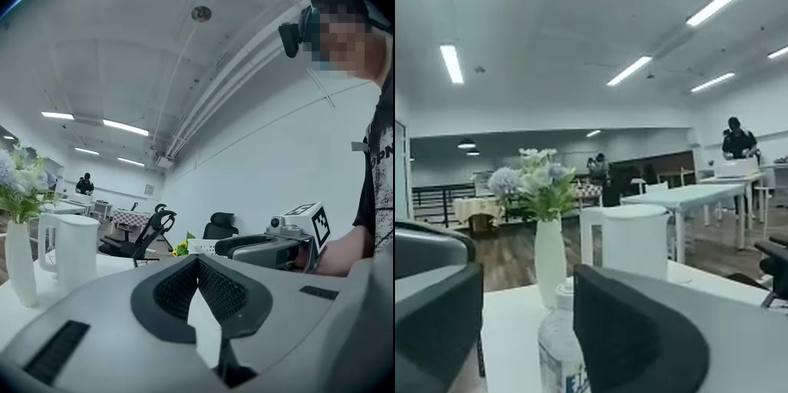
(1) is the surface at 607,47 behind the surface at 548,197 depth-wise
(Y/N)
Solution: Y
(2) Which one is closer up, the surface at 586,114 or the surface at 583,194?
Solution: surface at 583,194
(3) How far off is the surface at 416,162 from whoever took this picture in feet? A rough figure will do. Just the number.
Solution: 15
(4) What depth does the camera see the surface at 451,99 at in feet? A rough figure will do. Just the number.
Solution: 13
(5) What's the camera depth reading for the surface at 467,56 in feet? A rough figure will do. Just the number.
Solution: 11
